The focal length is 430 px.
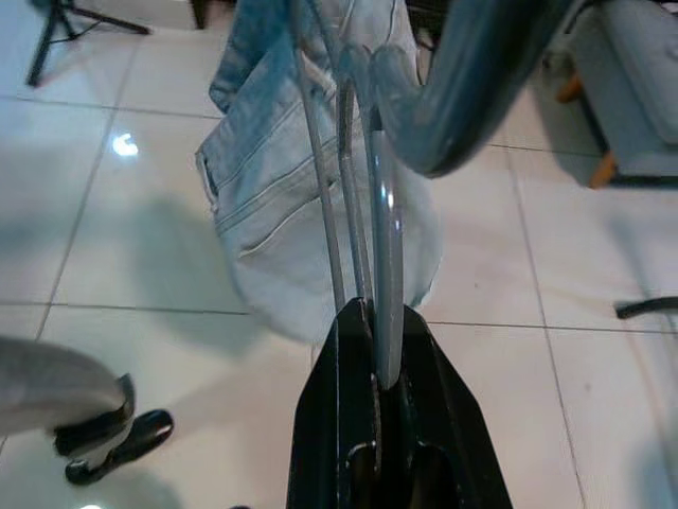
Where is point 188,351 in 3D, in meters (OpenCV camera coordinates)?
(-0.299, 0.205, 0.859)

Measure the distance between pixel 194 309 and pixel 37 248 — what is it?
1.184 feet

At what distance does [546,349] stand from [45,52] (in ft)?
4.622

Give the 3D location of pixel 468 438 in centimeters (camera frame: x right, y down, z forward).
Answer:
(2.0, 2.8, 6.4)

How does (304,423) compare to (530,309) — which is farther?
(530,309)

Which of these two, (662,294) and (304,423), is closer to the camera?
(304,423)

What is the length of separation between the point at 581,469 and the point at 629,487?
95 mm

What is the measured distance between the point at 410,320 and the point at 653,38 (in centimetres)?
117.0

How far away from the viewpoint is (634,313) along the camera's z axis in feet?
3.179

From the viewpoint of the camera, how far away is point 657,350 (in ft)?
3.175

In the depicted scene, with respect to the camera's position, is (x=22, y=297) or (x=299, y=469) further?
(x=22, y=297)

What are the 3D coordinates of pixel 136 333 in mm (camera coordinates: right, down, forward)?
(-404, 170, 861)

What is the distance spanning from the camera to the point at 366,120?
7.2cm

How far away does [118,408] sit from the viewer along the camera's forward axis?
1.790 ft

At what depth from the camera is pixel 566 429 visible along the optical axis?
0.876 meters

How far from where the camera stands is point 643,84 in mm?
913

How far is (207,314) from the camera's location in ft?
2.941

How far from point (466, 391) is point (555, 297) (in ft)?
3.437

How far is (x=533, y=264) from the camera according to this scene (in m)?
1.031

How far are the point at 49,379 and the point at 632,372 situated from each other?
1.072 m

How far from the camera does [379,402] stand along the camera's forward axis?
0.226 feet
